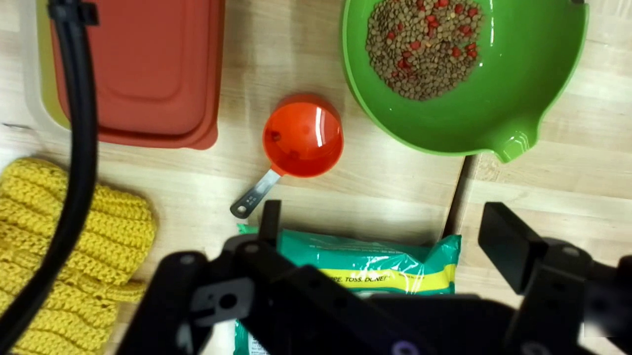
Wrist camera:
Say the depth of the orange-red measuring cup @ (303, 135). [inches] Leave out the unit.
14.0

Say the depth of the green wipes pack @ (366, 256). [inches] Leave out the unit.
14.3

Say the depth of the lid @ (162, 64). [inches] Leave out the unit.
10.5

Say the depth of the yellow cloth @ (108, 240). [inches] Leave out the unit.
13.6

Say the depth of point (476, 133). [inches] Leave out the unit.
12.7

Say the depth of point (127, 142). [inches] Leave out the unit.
10.4

